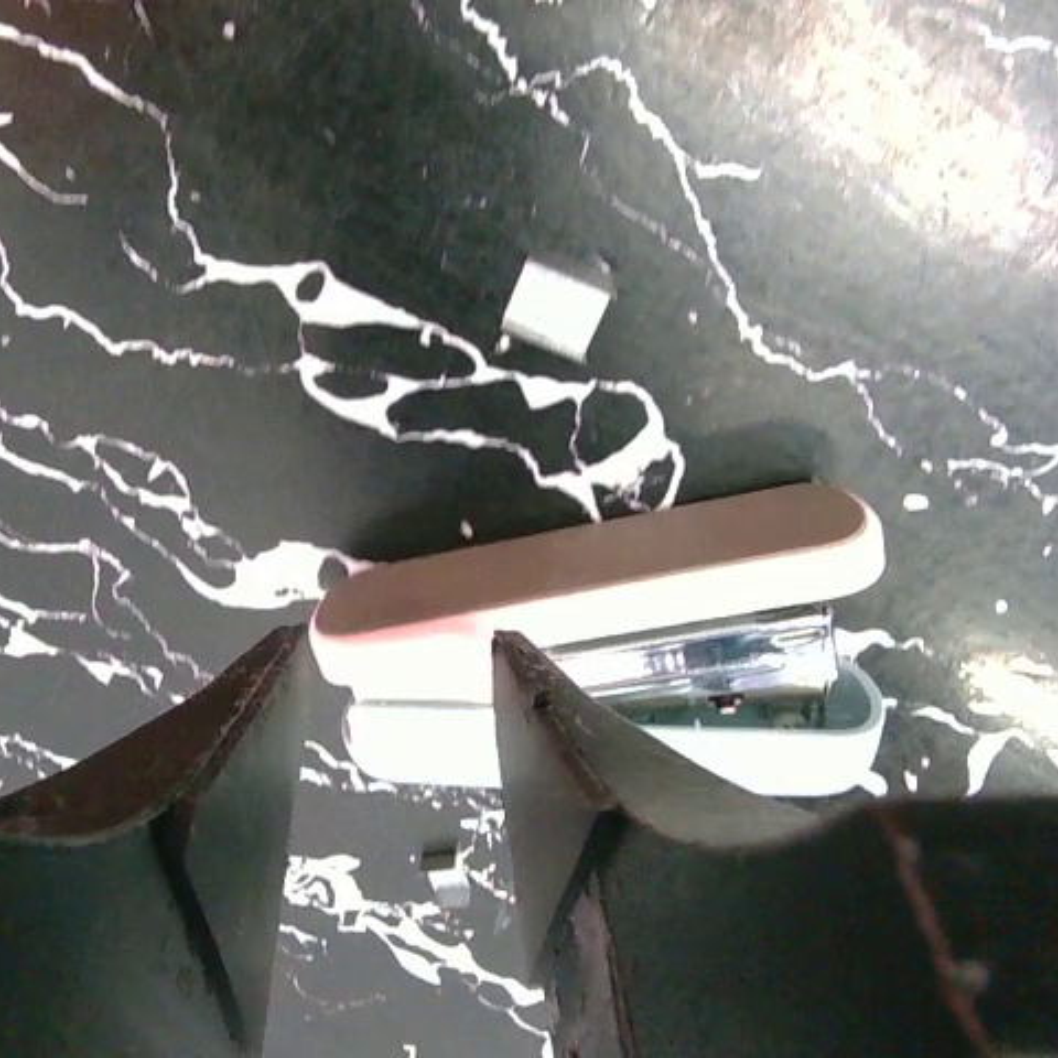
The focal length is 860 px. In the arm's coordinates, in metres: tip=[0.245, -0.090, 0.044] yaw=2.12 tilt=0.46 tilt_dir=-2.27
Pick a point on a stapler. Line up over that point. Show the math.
Stapler: pixel (686, 616)
Spot straight below the gripper: (409, 611)
Error right in the image ≈ 0.049 m
Error up in the image ≈ 0.007 m
Image right, in the arm's axes = (cos(yaw), sin(yaw)) = (cos(2.12), sin(2.12)) = (-0.522, 0.853)
Image up, in the arm's axes = (-sin(yaw), cos(yaw)) = (-0.853, -0.522)
Move = error right × image right + error up × image up = 0.049 × (-0.522, 0.853) + 0.007 × (-0.853, -0.522) = (-0.032, 0.038) m
Goal = tip + move = (0.245, -0.090) + (-0.032, 0.038) = (0.213, -0.052) m
Length of the move = √((-0.032)² + 0.038²) = 0.050 m
Lined up to begin with (within 0.02 m)? 0.050 ≥ 0.02, so no
